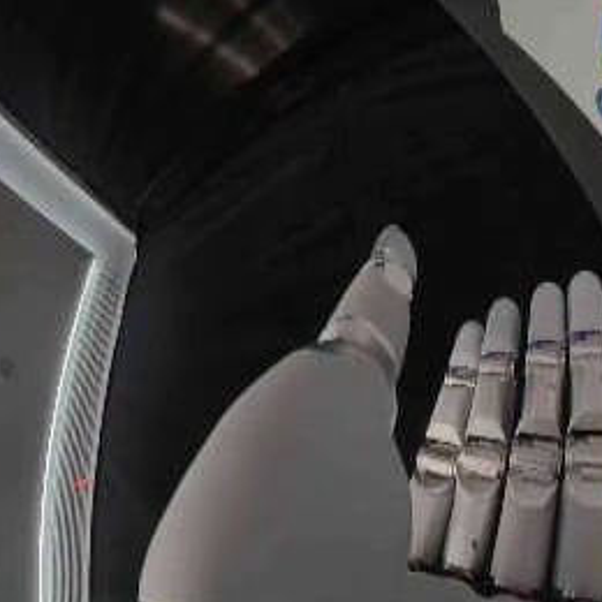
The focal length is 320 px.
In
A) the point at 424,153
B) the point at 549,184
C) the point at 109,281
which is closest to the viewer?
the point at 549,184

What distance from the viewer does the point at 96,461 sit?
126.7 cm

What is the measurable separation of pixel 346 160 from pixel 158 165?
1023mm

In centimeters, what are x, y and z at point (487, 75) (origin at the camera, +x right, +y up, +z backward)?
(61.1, 69.3, -91.0)

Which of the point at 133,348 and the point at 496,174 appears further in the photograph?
the point at 133,348

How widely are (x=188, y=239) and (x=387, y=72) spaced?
1.039m

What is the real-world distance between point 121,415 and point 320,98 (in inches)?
55.14

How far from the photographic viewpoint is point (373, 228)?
0.885m

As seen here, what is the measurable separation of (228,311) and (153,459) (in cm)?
51.1

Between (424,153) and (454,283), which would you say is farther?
(424,153)

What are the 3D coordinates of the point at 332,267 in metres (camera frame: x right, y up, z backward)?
(0.088, 0.078, -0.911)

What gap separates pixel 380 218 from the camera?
885 millimetres

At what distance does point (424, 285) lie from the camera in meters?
0.723

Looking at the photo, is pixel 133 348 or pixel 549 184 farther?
pixel 133 348

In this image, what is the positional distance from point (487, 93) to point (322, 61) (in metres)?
0.646

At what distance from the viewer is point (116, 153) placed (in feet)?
4.876

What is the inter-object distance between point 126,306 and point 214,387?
3.113ft

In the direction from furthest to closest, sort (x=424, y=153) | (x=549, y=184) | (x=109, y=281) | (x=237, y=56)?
(x=109, y=281), (x=237, y=56), (x=424, y=153), (x=549, y=184)

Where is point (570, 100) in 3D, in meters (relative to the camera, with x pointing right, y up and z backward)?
(0.241, 0.175, -0.210)

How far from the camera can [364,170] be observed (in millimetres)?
1005

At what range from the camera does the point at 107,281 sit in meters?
1.609

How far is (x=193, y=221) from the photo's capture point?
4.945 ft

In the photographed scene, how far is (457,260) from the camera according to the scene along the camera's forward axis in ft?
2.320
